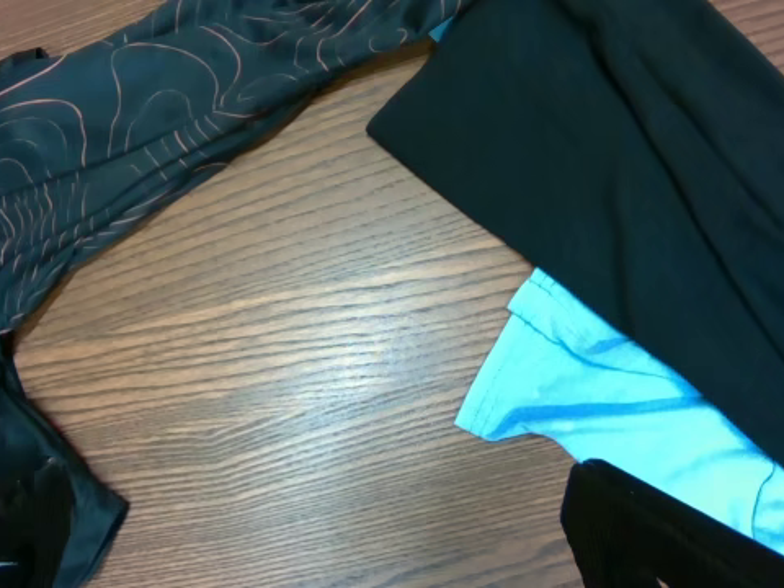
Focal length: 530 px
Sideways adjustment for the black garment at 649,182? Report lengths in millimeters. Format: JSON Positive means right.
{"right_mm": 180}
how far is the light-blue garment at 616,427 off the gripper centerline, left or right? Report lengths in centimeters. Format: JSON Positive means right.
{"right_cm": 15.8}
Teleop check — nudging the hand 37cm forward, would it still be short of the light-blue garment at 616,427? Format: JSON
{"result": false}
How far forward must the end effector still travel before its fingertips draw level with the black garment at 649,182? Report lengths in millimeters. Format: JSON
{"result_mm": 217}
